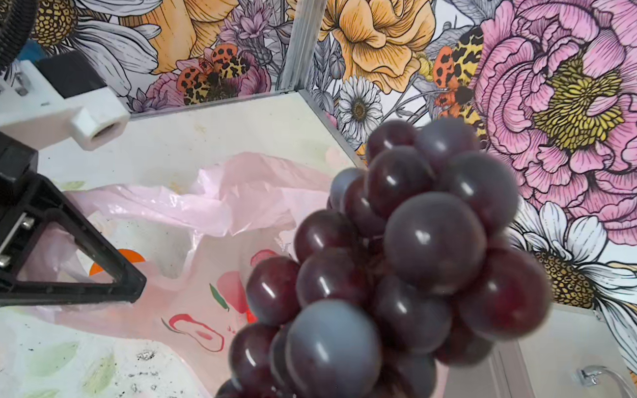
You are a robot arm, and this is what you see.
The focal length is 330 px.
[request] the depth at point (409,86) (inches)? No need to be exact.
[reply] 23 in
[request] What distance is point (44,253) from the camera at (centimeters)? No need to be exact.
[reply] 19 cm
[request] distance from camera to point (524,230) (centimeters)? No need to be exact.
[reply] 49 cm
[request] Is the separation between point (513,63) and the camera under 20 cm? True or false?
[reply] false
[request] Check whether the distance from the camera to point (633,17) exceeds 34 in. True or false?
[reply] false
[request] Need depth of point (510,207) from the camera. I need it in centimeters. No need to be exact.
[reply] 8 cm
